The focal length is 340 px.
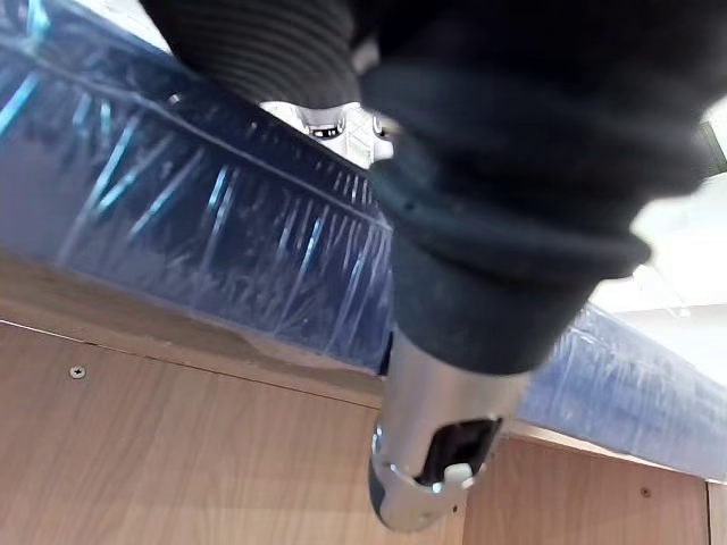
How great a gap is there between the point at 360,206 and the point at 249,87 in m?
0.038

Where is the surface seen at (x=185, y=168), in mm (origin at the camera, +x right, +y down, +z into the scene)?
(-39, -23, 71)

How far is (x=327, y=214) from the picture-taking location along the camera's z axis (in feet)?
0.270

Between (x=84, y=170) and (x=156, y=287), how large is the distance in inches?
0.97

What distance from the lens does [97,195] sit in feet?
0.214

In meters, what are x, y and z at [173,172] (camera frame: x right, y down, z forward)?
(-0.041, -0.022, 0.070)

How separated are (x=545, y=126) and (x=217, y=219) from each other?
6.2cm

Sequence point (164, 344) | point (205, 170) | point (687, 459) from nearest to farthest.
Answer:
point (205, 170) < point (164, 344) < point (687, 459)

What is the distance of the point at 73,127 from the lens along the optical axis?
2.46 inches

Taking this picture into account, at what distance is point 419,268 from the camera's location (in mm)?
58

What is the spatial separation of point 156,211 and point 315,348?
0.044m

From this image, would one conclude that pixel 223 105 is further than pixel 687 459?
No

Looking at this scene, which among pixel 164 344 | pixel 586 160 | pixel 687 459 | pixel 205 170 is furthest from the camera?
pixel 687 459

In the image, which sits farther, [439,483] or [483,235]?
[439,483]

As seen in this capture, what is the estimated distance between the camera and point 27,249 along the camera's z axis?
0.207 feet

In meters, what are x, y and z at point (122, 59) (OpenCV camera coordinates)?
(-0.048, -0.043, 0.066)

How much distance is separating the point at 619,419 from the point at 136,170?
0.584 ft

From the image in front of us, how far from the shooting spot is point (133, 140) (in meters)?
0.067

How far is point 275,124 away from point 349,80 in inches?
0.84

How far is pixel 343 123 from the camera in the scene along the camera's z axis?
0.102 meters

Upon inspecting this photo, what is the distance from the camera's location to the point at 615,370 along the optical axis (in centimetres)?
13.6

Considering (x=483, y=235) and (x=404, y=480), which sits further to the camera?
(x=404, y=480)

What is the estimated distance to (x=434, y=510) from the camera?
0.263ft
